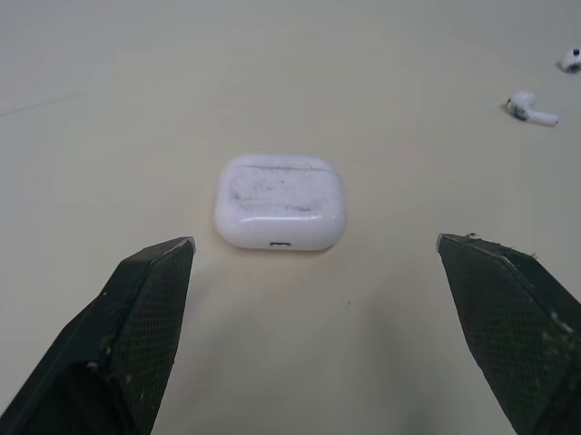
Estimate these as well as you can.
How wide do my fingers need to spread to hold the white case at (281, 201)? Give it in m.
about 0.049 metres
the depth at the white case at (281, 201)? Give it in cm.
about 13.4 centimetres
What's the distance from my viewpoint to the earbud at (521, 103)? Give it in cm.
about 21.0 centimetres
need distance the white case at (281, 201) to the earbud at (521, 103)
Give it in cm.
about 17.1 centimetres
